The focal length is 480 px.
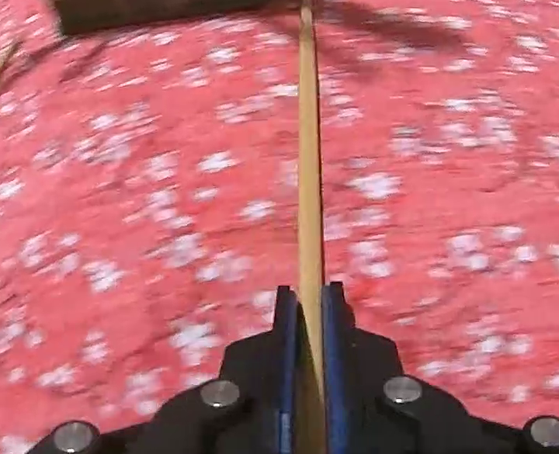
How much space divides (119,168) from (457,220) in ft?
0.40

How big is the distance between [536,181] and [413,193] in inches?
1.75

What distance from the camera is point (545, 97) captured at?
167 mm

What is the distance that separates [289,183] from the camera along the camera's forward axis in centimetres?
15.9

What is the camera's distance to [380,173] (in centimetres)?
15.6

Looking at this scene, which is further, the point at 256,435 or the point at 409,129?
the point at 409,129

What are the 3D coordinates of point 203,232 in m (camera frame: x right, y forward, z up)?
(-0.025, 0.152, -0.002)

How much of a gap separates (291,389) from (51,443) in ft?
0.14

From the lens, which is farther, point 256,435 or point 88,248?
point 88,248

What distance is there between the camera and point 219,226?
0.501 feet

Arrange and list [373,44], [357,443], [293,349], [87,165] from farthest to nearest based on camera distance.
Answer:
1. [373,44]
2. [87,165]
3. [293,349]
4. [357,443]

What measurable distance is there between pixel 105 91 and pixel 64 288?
3.93 inches

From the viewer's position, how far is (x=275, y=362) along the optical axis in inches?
3.60

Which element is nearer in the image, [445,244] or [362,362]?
[362,362]

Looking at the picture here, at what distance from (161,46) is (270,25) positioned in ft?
0.18

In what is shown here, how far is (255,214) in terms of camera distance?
0.15 metres

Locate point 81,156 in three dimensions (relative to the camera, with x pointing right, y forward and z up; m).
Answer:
(-0.080, 0.180, 0.027)

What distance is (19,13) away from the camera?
0.28m

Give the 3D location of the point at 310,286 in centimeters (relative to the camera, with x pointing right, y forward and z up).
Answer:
(0.8, 13.0, -1.6)

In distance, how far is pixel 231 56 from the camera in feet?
0.67

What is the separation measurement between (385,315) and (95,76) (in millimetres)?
175

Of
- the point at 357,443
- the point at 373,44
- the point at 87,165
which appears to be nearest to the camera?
the point at 357,443

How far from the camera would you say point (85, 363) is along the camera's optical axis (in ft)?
0.43
